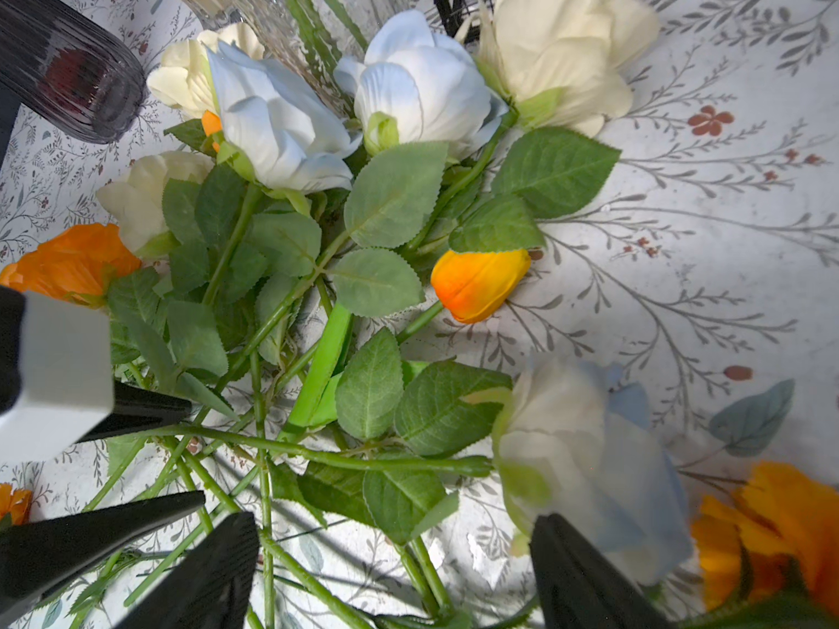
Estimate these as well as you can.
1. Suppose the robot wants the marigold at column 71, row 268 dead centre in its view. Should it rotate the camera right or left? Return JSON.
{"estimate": "left"}
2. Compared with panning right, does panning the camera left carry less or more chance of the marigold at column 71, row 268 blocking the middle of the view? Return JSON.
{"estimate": "more"}
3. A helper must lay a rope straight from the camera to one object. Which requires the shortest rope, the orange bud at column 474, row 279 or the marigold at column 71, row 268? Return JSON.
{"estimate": "the orange bud"}
